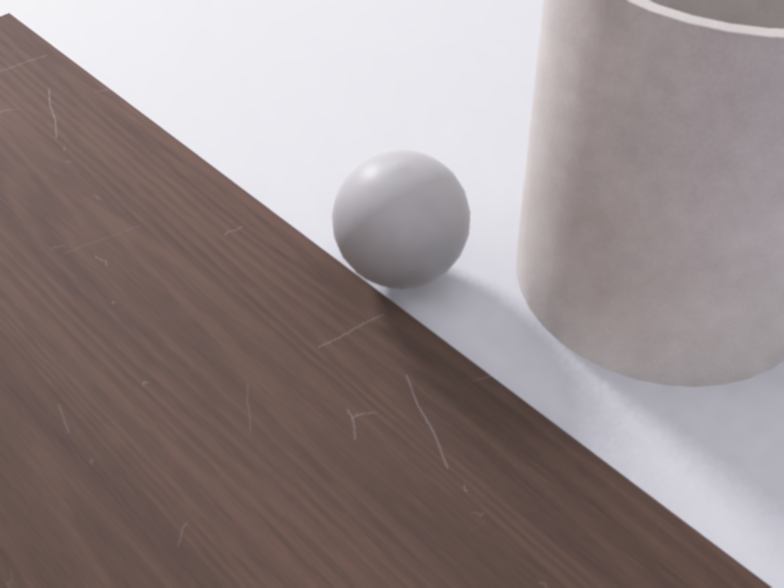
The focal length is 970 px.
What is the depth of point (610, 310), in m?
0.253
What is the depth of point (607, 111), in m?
0.216
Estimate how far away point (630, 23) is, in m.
0.199
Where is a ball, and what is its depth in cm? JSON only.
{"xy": [401, 219], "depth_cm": 26.0}
